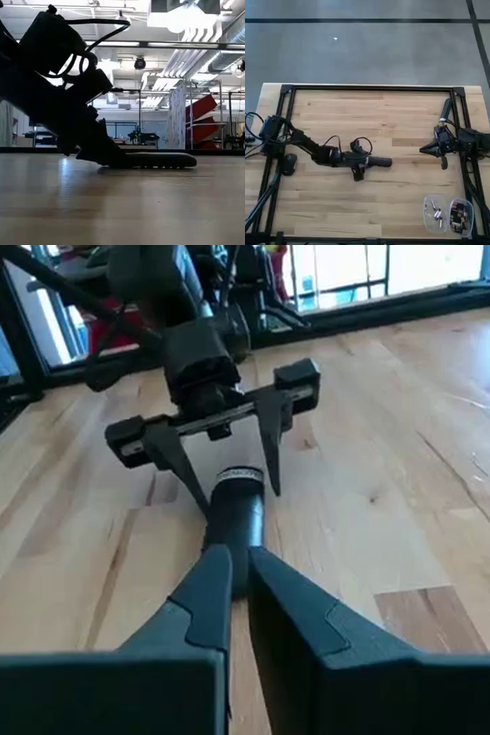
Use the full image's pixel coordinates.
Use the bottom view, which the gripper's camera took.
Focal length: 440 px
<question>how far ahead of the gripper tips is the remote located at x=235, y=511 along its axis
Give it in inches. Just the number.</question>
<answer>7.9</answer>
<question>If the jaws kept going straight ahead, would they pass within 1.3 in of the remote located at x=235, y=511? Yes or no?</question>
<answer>no</answer>
